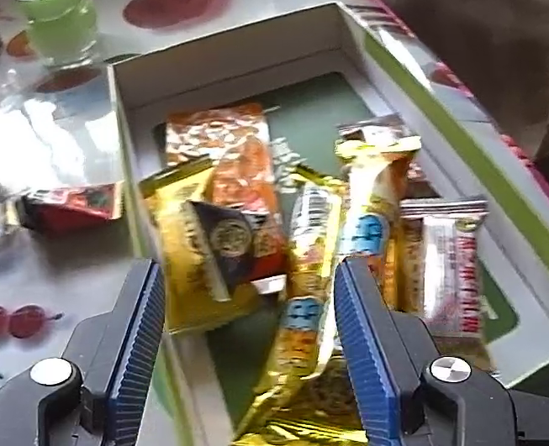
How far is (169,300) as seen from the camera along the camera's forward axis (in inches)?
7.88

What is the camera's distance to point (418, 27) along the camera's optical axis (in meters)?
0.591

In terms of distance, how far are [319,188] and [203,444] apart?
11.7cm

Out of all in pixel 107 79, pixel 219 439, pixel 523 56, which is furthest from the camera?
pixel 523 56

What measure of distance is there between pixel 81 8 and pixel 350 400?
33.3 cm

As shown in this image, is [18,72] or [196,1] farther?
[196,1]

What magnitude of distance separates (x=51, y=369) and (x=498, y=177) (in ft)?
0.599

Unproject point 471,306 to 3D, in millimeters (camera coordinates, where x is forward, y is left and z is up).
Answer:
(160, -64, -29)

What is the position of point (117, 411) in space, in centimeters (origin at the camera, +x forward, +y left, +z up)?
(7.7, 2.5, -3.1)

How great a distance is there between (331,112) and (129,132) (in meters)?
0.115

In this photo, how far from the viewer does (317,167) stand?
260mm

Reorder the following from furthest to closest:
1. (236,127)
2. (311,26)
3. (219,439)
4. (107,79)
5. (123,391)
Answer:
(107,79) > (311,26) > (236,127) > (219,439) > (123,391)

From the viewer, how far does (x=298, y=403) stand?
15.6 centimetres

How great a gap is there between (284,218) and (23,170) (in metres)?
0.168

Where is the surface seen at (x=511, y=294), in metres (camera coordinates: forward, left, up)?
(0.200, -0.099, -0.033)

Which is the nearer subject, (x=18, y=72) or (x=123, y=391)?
(x=123, y=391)

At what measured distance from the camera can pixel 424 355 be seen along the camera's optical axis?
0.090m

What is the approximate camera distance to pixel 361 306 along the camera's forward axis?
104mm

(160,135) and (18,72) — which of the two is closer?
(160,135)

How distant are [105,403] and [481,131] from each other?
0.249 m

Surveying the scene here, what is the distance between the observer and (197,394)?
7.64 inches

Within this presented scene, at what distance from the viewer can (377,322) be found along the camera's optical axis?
0.321 feet

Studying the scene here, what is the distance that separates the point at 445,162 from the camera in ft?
0.793
